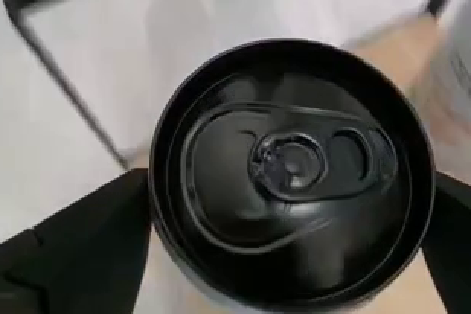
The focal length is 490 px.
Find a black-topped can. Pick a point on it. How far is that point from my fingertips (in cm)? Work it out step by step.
Where the fingertips would meet: pixel (292, 189), depth ≈ 10.9 cm
Black-topped can: pixel (293, 165), depth ≈ 9.7 cm
Ahead = object depth − fingertip depth = 9.7 − 10.9 = -1.2 cm
Right of the fingertips ≈ -0.1 cm
Down from the fingertips ≈ -0.7 cm
Total distance = √(ahead² + right² + down²) = √((-1.2)² + (-0.1)² + (-0.7)²) = 1.4 cm
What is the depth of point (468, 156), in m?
0.198
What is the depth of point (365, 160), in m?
0.098
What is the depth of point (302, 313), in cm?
8.8
